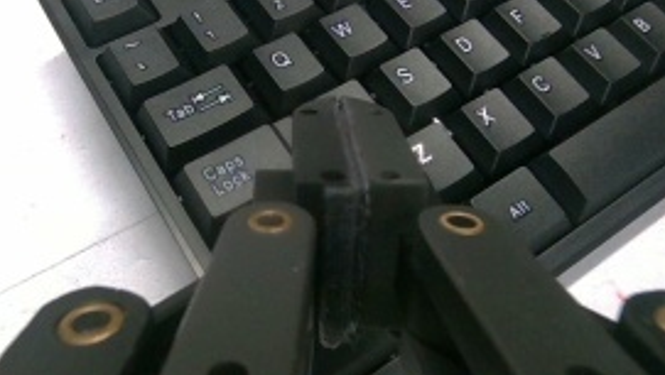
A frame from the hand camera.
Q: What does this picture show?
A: A black robot gripper is held closed over the left side of a black computer keyboard.
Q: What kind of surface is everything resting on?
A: A white, flat surface.
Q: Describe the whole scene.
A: A black keyboard with white lettering lies at an angle on a white surface. A dark gripper with brass-coloured rings at its joints reaches in from the bottom of the view, with its jaws together over the keys near Caps Lock and Z. Some of the keys are hidden behind the gripper.
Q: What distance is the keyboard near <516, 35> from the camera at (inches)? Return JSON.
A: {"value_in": 5.5}
